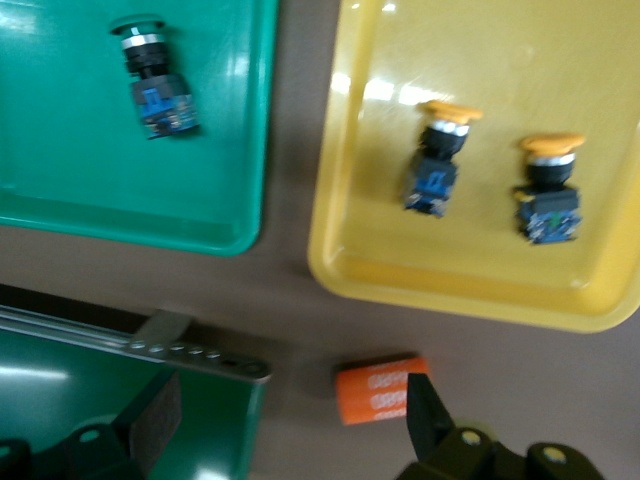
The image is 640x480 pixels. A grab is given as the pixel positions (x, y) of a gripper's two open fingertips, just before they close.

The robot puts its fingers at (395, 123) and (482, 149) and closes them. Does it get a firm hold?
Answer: Yes

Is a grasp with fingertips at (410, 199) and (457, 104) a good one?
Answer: No

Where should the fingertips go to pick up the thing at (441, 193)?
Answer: [[401, 147], [464, 167]]

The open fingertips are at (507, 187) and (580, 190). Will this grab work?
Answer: Yes

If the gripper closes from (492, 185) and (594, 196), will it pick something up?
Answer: Yes

